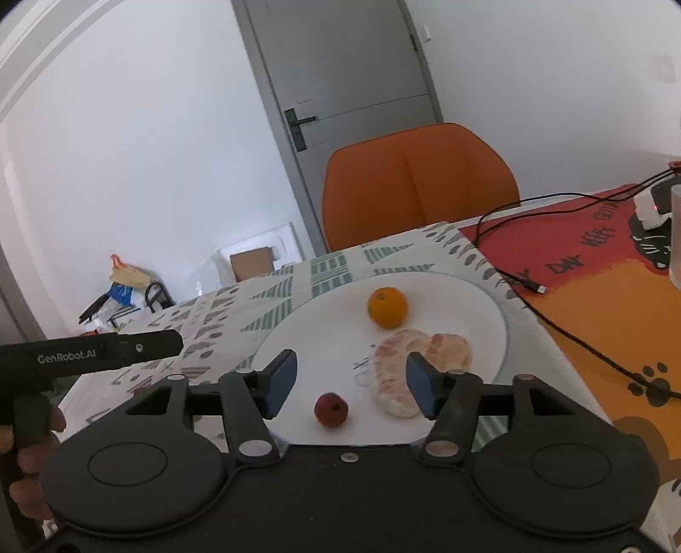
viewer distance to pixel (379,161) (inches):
28.5
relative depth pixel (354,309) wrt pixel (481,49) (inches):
-21.1
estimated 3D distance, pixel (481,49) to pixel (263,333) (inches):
46.3
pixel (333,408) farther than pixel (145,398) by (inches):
5.3
